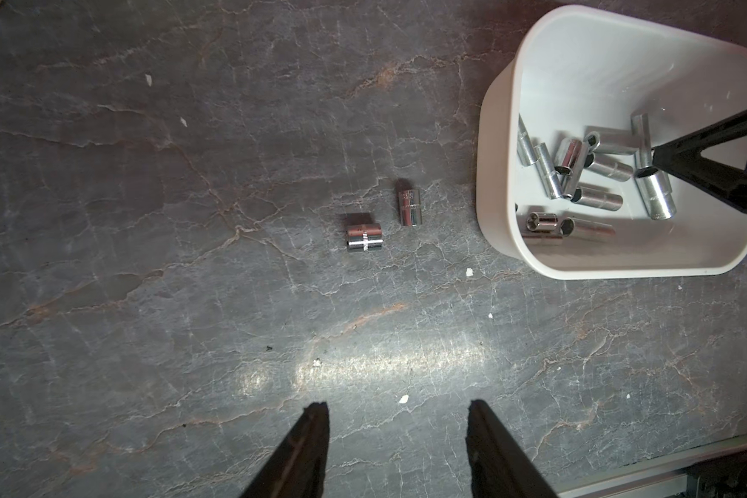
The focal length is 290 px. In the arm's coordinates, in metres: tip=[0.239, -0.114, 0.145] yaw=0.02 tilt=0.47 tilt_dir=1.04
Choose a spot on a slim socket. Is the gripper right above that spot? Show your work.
Slim socket: pixel (588, 197)
Where the gripper would land: (353, 307)
Gap right in the picture ≈ 0.212 m
Gap up in the picture ≈ 0.084 m
Picture right, in the arm's axes = (cos(yaw), sin(yaw)) = (cos(0.02), sin(0.02)) = (1.000, 0.020)
Picture up, in the arm's axes = (-sin(yaw), cos(yaw)) = (-0.020, 1.000)
Move = gap right * picture right + gap up * picture up = 0.212 * (1.000, 0.020) + 0.084 * (-0.020, 1.000) = (0.210, 0.088) m
Goal = tip + move = (0.239, -0.114) + (0.210, 0.088) = (0.449, -0.026) m
Distance to move = sqrt(0.210^2 + 0.088^2) = 0.228 m
Lined up (within 0.02 m)? 0.228 >= 0.02, so no
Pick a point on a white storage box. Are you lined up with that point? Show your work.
White storage box: pixel (600, 66)
Where the gripper would land: (353, 307)
Gap right in the picture ≈ 0.202 m
Gap up in the picture ≈ 0.182 m
Picture right, in the arm's axes = (cos(yaw), sin(yaw)) = (cos(0.02), sin(0.02)) = (1.000, 0.020)
Picture up, in the arm's axes = (-sin(yaw), cos(yaw)) = (-0.020, 1.000)
Move = gap right * picture right + gap up * picture up = 0.202 * (1.000, 0.020) + 0.182 * (-0.020, 1.000) = (0.198, 0.186) m
Goal = tip + move = (0.239, -0.114) + (0.198, 0.186) = (0.437, 0.072) m
Distance to move = sqrt(0.198^2 + 0.186^2) = 0.272 m
Lined up (within 0.02 m)? 0.272 >= 0.02, so no
